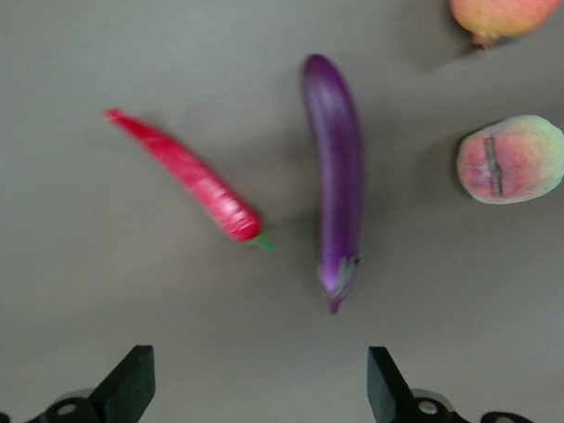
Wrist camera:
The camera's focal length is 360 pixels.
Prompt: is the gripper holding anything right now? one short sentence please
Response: no, the gripper is open and isn't holding or touching anything.

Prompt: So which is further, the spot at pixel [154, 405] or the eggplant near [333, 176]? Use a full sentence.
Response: Of the spot at pixel [154, 405] and the eggplant near [333, 176], the camera is farther from the spot at pixel [154, 405].

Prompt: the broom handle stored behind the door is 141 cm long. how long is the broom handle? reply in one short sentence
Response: the broom handle is 141 cm long.

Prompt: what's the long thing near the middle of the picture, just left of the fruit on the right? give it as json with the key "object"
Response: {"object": "eggplant"}

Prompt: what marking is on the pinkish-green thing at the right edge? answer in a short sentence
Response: it has a dark strip-like mark running down its side.

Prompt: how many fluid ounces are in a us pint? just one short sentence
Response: there are 16 us fluid ounces in a us pint.

